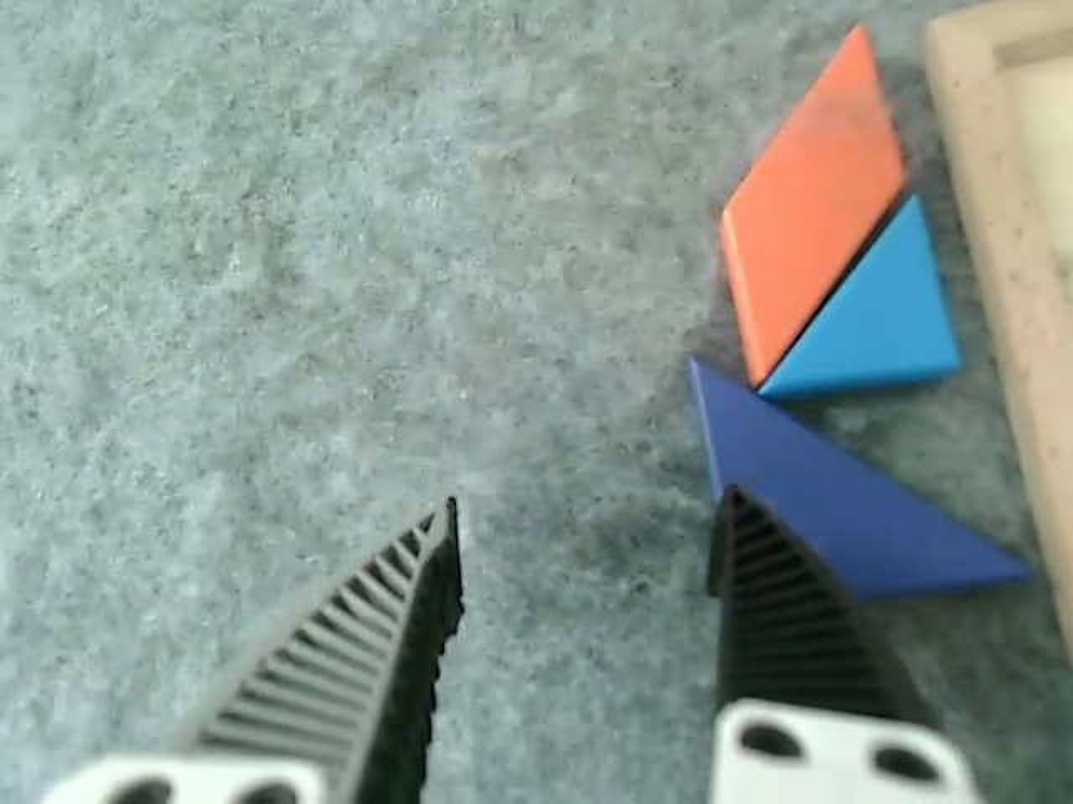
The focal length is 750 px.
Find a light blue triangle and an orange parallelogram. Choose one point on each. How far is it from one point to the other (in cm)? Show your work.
Light blue triangle: pixel (874, 310), depth ≈ 13.7 cm
Orange parallelogram: pixel (815, 203), depth ≈ 14.5 cm
Offset in the image plane ≈ 2.3 cm
Depth offset = 14.5 - 13.7 = 0.8 cm
Distance = √(offset in the image plane² + depth offset²) = √(2.3² + 0.8²) = 2.4 cm
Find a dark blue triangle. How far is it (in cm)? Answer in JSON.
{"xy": [849, 505], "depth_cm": 13.0}
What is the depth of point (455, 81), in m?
0.18
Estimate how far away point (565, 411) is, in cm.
15.6
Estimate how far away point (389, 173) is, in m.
0.18
